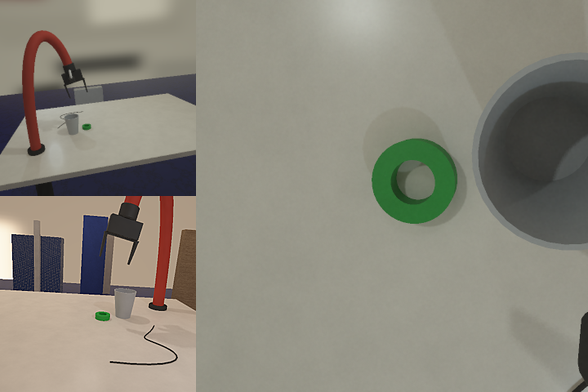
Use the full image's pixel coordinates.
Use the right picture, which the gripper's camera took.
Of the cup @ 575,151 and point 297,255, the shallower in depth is the cup @ 575,151.
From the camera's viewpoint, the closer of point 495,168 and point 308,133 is point 495,168.
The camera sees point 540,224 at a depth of 236 mm.
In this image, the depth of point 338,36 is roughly 335 mm.
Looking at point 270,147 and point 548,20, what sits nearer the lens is point 548,20.
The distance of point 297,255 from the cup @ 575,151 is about 229 mm.
